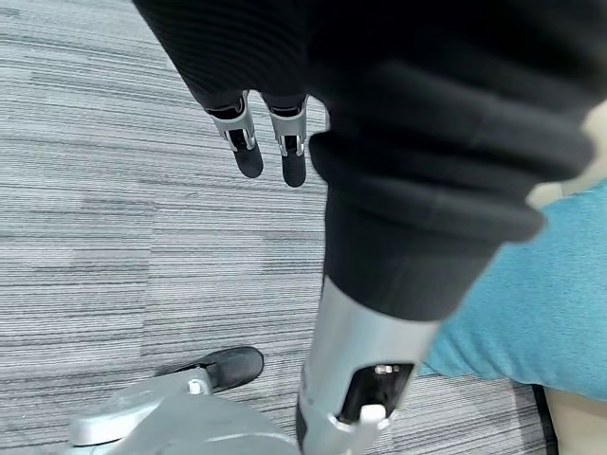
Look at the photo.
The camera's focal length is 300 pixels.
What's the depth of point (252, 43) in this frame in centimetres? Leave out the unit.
7.0

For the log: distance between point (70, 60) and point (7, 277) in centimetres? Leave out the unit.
41.7

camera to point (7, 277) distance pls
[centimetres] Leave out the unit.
47.4

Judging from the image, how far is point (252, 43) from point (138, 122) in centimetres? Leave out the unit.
62.5

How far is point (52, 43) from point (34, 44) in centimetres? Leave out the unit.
3.1

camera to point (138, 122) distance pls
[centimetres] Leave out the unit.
57.5

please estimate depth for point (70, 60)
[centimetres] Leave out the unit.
56.5

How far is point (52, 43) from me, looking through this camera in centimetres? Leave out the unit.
56.2

